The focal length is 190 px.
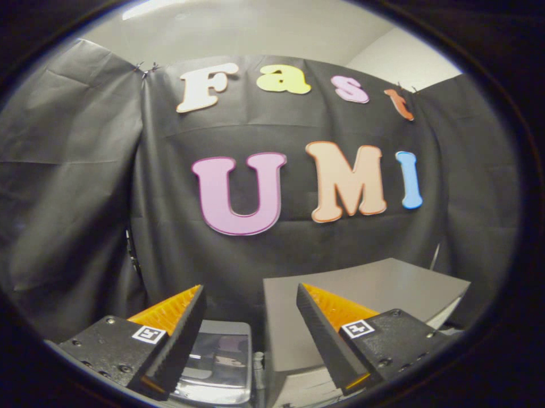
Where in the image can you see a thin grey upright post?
(258, 368)

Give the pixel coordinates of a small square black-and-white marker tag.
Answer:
[149, 333]

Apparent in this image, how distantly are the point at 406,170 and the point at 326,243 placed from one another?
0.46 m

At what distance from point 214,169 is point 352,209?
0.43 meters

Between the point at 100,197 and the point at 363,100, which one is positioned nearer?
the point at 100,197

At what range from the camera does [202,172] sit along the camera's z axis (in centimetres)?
50.1

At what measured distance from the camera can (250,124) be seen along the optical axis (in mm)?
518

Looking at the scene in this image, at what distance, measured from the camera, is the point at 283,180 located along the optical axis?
514mm

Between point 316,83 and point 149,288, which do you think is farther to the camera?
point 316,83

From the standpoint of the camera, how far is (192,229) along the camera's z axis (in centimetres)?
49.9

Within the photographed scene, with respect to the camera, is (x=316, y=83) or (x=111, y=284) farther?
(x=316, y=83)

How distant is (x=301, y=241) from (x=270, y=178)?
0.22 metres

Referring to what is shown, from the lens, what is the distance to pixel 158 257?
1.564ft

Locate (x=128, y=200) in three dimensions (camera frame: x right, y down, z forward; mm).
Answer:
(-466, -20, 476)

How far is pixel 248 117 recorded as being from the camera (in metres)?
0.52

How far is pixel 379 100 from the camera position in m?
0.61

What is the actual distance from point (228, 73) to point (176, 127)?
338 mm

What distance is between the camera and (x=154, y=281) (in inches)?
18.28

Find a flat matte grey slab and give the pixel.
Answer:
[384,286]

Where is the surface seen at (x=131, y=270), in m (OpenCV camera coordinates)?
(-0.456, 0.250, 0.444)
